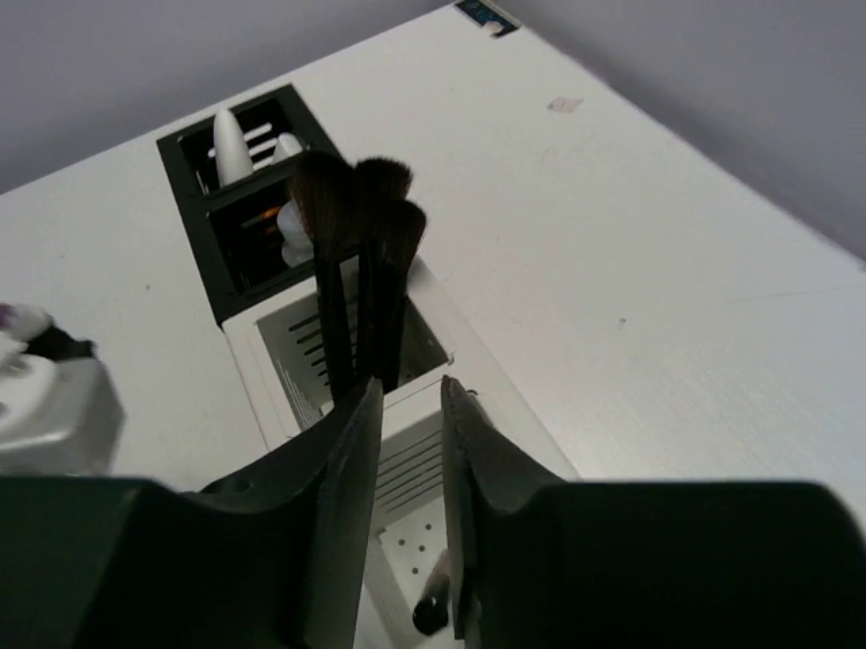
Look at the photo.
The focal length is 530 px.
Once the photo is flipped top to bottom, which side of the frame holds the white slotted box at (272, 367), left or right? Left
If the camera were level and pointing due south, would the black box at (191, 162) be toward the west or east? East
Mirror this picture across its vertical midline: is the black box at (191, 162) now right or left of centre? Right
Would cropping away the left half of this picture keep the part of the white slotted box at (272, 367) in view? No
